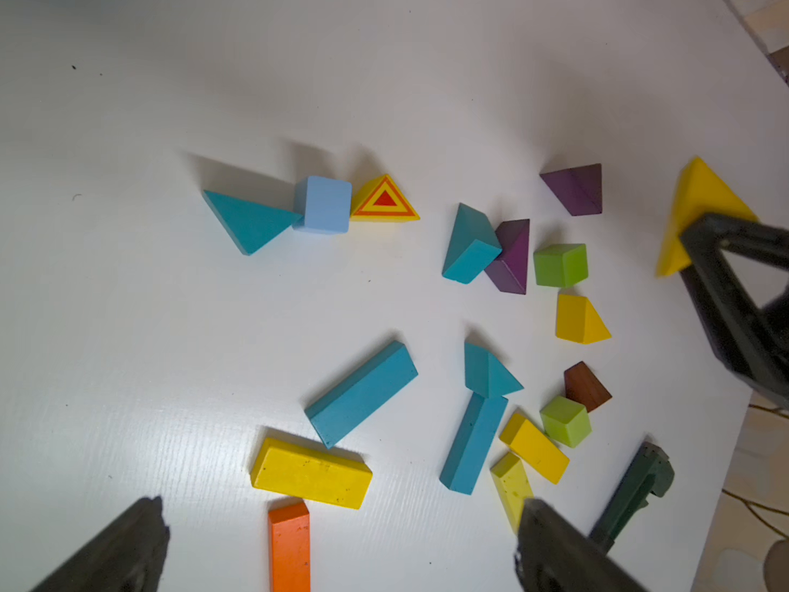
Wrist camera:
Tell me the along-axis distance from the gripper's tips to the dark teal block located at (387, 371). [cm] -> It's 16.5 centimetres.
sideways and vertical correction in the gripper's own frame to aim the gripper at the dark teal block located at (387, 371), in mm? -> The gripper should go 35 millimetres right and 73 millimetres down.
